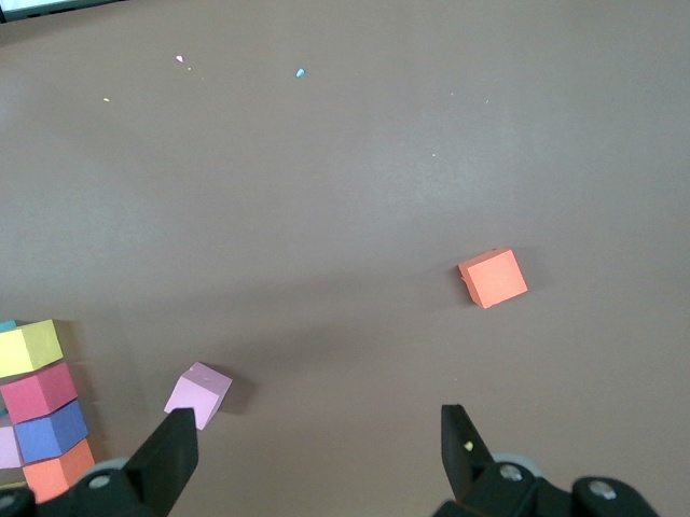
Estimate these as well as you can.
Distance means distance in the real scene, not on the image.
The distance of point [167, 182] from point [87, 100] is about 17 cm.
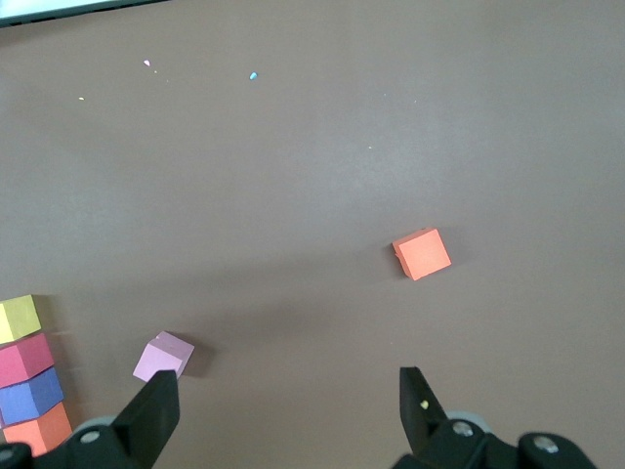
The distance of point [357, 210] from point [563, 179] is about 34 cm.
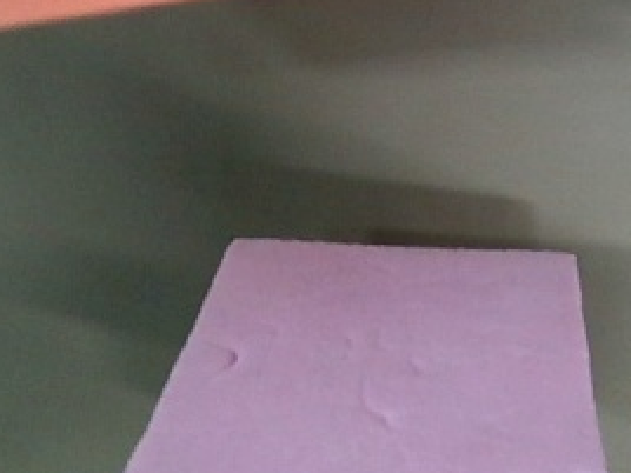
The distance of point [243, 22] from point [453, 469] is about 10 cm.
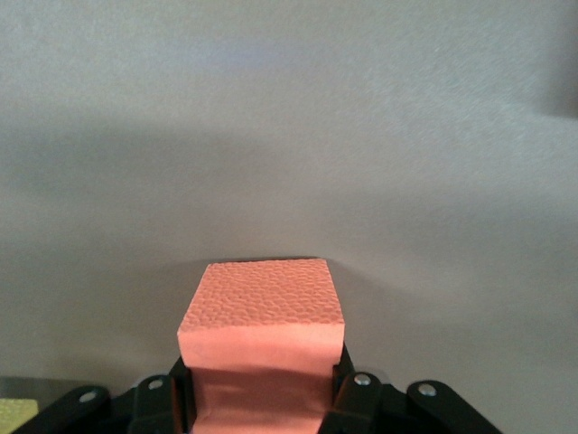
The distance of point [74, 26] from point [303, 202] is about 13 cm.
